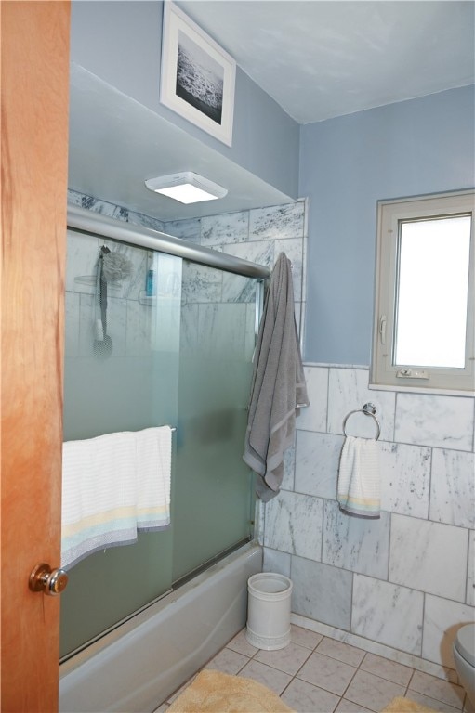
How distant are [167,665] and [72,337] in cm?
129

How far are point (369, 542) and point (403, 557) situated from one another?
154mm

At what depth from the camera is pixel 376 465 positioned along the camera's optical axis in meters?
2.11

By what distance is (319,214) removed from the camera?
232cm

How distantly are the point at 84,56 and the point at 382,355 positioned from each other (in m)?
1.61

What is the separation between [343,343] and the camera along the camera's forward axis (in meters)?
2.24

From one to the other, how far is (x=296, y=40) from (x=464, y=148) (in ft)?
2.65

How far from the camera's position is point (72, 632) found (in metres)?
1.51

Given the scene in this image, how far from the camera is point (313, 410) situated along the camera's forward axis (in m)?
2.32

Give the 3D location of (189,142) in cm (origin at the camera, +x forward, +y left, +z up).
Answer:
(174, 17, 77)

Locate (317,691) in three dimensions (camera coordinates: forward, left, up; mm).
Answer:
(1880, -312, -1307)

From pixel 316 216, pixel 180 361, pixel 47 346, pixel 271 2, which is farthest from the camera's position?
pixel 316 216

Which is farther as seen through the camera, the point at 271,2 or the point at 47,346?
the point at 271,2

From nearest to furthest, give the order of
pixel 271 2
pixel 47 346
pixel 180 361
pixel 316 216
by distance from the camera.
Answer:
pixel 47 346
pixel 271 2
pixel 180 361
pixel 316 216

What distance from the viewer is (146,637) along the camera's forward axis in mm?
1705

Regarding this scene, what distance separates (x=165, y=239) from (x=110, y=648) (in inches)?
54.6

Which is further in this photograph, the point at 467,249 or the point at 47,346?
the point at 467,249

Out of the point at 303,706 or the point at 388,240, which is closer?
the point at 303,706

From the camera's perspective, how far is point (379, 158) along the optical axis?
7.09 ft

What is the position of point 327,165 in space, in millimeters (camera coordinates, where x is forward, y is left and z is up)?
(2301, -430, 912)

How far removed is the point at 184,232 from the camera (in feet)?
9.03

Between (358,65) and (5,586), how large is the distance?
2017 millimetres

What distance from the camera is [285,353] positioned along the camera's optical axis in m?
2.13
